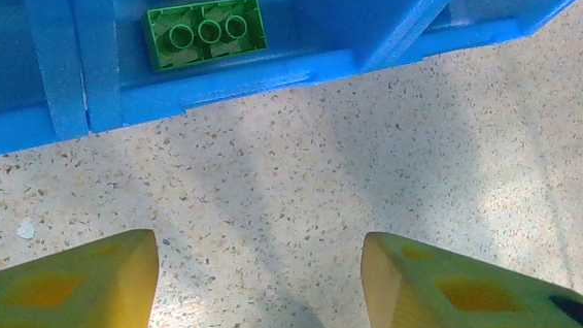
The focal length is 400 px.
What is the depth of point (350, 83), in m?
0.289
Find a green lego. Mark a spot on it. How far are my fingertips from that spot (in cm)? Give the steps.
Where the fingertips would meet: at (258, 253), depth: about 9.3 cm
Green lego: at (199, 33), depth: about 21.4 cm
Forward = object depth - fingertip depth = 21.4 - 9.3 = 12.1 cm
Right of the fingertips: about -3.0 cm
Down from the fingertips: about -7.3 cm
Distance = sqrt(forward^2 + right^2 + down^2) = sqrt(12.1^2 + (-3.0)^2 + (-7.3)^2) = 14.4 cm
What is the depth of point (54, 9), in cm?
10.6
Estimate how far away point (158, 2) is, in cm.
22.6
